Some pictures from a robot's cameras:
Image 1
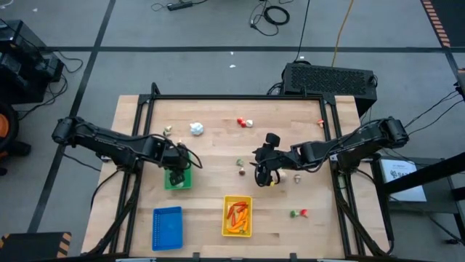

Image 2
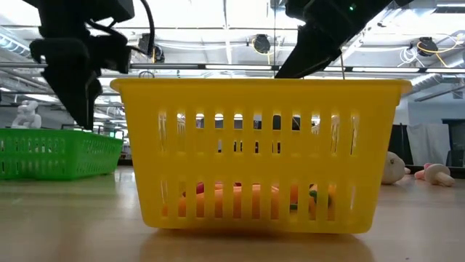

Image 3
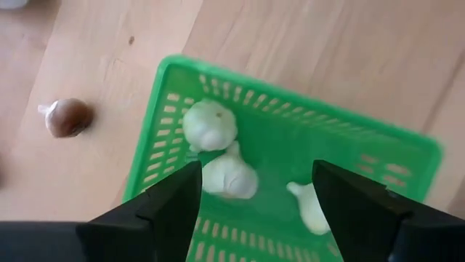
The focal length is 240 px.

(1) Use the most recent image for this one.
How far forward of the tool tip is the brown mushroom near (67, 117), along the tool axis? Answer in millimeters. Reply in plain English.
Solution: The remaining forward travel before the fingers are even with the brown mushroom near (67, 117) is 54 millimetres.
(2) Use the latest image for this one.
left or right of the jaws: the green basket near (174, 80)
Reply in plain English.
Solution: Measured against the claw, the green basket near (174, 80) lies left.
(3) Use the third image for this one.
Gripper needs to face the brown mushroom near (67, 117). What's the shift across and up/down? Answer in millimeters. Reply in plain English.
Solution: To line the gripper up with the brown mushroom near (67, 117), it should move 123 millimetres left and 12 millimetres up.
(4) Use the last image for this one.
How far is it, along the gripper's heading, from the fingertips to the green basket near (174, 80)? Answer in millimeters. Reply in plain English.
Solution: Counting only the direction the gripper points, the green basket near (174, 80) is ahead of the jaw tips by 30 millimetres.
